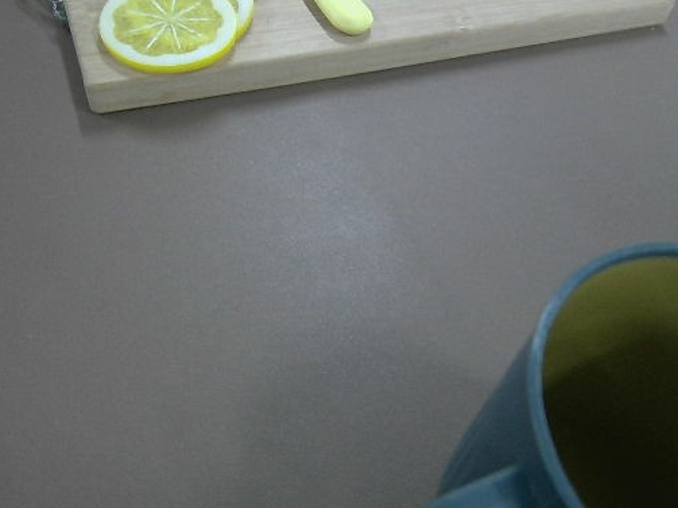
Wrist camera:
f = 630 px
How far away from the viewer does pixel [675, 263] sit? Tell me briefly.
Roughly 0.139m from the viewpoint.
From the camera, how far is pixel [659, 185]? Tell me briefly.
Around 0.289m.
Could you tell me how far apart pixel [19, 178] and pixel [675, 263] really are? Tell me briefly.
About 0.234m, straight-line.
